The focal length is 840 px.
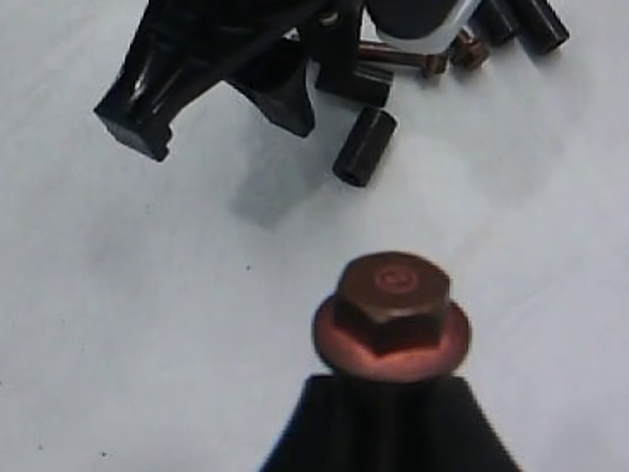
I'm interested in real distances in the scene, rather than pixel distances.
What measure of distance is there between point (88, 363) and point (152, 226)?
61 mm

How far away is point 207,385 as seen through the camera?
35.5cm

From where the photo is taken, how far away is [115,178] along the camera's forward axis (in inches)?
14.61

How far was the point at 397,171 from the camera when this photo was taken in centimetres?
38.4

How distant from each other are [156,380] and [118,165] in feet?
0.307

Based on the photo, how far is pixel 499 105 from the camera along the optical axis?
1.302 feet

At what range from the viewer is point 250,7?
0.249 m

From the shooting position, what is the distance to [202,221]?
37.1 centimetres

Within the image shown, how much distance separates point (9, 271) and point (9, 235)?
1.5 centimetres

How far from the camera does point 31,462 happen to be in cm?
34.3

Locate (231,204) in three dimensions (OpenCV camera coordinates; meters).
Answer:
(-0.036, -0.014, 0.374)

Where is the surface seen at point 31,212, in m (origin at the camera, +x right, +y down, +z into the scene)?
(-0.117, -0.010, 0.364)

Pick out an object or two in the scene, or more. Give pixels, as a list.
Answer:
- held bolt [388,315]

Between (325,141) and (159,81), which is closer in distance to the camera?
(159,81)

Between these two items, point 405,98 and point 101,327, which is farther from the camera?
point 405,98

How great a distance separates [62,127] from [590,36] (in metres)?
0.256

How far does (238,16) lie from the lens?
0.823ft

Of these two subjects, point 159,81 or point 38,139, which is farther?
point 38,139
